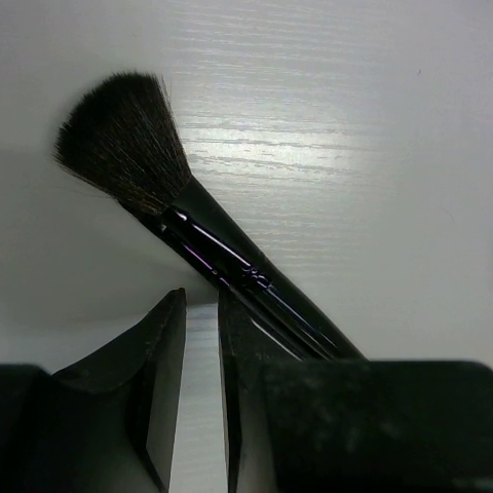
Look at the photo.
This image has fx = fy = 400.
- the black makeup brush located at column 118, row 143 depth along approach from the fingertips: 2.3cm
- lateral move to align with the black makeup brush located at column 118, row 143: left: 2.4cm
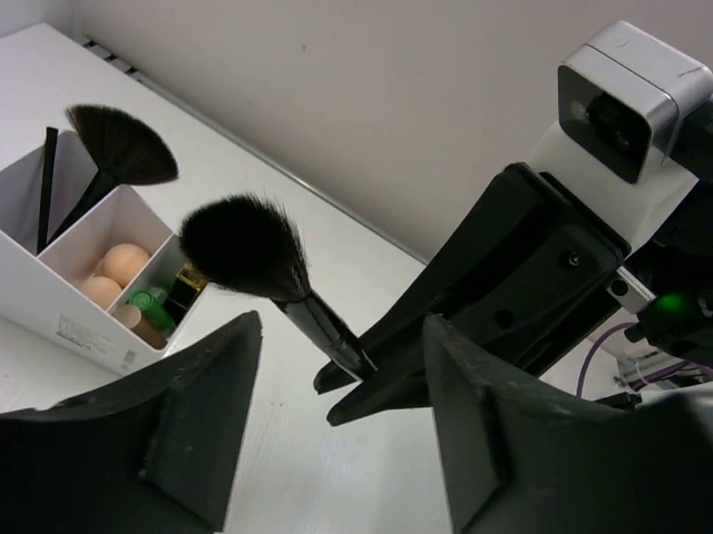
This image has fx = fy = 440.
- the box located at column 40, row 297 depth along approach from the fingertips: 10.3cm
- lateral move to align with the box located at column 40, row 297: left: 22.2cm
